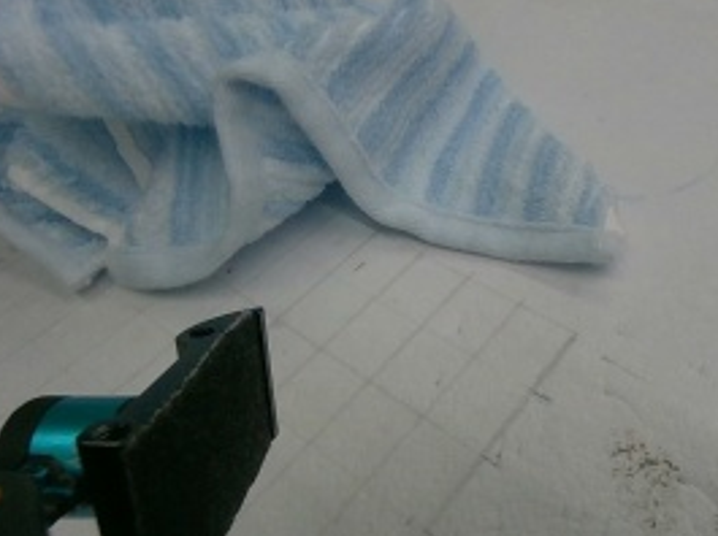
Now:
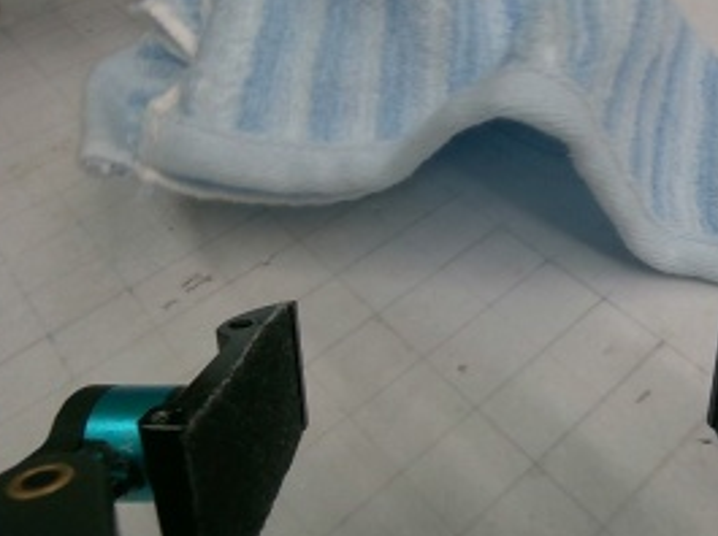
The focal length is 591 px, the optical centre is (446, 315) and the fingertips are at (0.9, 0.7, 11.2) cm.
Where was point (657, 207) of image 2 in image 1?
[390, 174]
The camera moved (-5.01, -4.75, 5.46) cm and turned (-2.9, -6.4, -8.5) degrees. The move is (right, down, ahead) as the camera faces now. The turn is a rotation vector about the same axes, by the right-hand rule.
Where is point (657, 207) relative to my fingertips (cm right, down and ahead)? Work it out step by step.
Same point in image 1: (390, 174)
Lens distortion: small
With the camera's turn undone = (390, 174) rotated by (2.9, 6.4, 8.5) degrees = (480, 140)
Shift in x = 480 − 657 = -177 px
Pixels from centre = 480 − 446 = 34 px
Depth = (focal length × move right − pixels from centre × move ahead) / shift = (591 × (-5.01) − 34 × 5.46) / (-177) = (-2960.91 − 185.64) / (-177) = -3146.55 / (-177) = 17.8 cm
Right of the camera = (x − centre x) × depth / focal length = (657 − 446) × 17.8 / 591 = 6.4 cm
Down from the camera = (y − centre y) × depth / focal length = (207 − 315) × 17.8 / 591 = -3.3 cm
From the fingertips = (right, down, depth) − fingertips = (6.4, -3.3, 17.8) − (0.9, 0.7, 11.2) = (5.5, -4.0, 6.6) cm
Between the fingers? no
